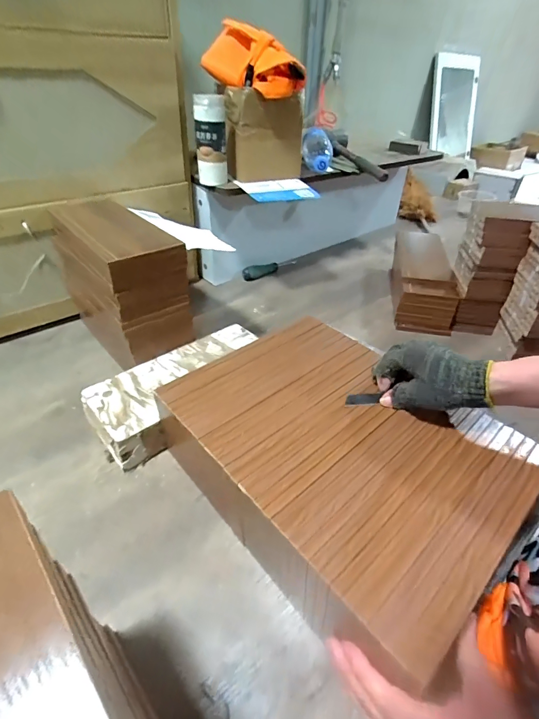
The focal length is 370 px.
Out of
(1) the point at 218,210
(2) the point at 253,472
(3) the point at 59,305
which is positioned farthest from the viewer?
(1) the point at 218,210

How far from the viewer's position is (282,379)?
495 mm

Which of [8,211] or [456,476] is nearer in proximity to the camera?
[456,476]

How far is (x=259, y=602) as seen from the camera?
0.39 m

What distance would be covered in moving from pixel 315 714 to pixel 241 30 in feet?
3.40

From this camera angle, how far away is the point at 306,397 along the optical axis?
1.537 feet

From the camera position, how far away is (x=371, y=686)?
27.7 cm

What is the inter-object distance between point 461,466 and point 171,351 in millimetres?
458

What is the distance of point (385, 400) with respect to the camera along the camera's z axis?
45.8 cm

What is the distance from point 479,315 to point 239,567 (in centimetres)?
67.9

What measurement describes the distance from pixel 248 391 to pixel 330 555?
0.721 feet

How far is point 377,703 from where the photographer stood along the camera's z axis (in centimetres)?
27.6

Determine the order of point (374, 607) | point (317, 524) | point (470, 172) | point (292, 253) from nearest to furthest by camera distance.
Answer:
point (374, 607) < point (317, 524) < point (292, 253) < point (470, 172)

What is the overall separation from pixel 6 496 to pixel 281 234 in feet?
3.15

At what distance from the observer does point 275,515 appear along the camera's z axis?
1.119ft

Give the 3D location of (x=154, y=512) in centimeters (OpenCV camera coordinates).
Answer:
(-14.3, 19.1, 45.8)

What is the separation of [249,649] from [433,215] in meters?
1.44

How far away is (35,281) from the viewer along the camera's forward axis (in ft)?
2.33

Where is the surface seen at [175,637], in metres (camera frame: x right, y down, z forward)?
(-0.091, 0.270, 0.356)

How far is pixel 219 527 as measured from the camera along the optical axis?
444mm

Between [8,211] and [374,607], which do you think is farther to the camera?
[8,211]

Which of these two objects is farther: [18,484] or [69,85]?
[69,85]

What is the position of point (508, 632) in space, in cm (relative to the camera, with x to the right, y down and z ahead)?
(20.1, 22.9, 30.8)
